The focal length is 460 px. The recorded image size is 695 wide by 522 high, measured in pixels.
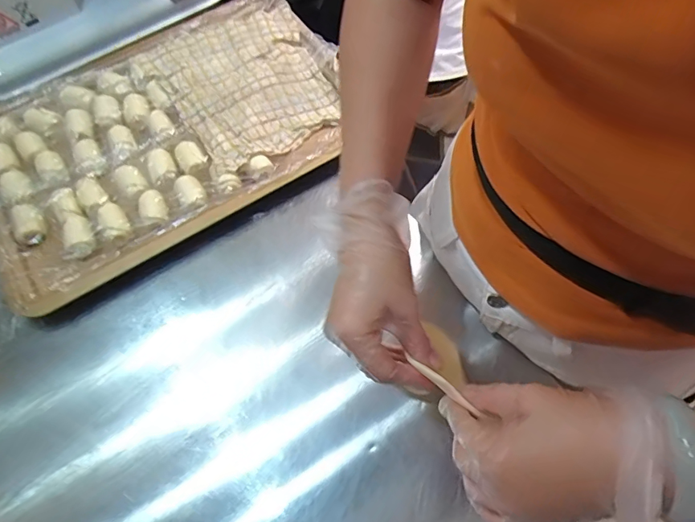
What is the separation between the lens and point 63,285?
1.602ft

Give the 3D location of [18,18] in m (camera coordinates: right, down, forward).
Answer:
(-0.437, -0.321, 0.620)

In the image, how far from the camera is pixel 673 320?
0.995 feet

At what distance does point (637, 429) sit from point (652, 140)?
139 mm

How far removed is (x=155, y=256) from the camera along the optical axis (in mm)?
505

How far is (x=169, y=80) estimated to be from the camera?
2.039ft

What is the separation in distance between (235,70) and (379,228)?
42.6 cm

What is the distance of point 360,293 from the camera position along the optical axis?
301mm

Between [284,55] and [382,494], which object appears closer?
[382,494]

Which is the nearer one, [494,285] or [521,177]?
[521,177]

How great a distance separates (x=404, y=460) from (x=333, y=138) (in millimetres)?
375

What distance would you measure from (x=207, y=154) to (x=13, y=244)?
245 mm

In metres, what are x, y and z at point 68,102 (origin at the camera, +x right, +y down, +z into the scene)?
(-0.377, -0.213, 0.628)

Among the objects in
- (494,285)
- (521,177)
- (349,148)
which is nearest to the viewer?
(521,177)

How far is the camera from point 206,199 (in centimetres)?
53.3

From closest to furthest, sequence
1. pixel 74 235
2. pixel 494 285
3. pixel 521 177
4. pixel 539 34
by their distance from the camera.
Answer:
pixel 539 34 → pixel 521 177 → pixel 494 285 → pixel 74 235

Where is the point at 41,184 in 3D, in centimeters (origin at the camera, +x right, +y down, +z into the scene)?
(-37.4, -9.3, 56.2)

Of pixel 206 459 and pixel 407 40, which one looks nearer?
pixel 407 40

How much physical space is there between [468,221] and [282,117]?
33.1cm

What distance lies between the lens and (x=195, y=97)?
603mm

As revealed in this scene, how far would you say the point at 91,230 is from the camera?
518 mm

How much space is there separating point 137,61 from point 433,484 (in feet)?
2.141

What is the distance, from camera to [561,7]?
0.587 feet
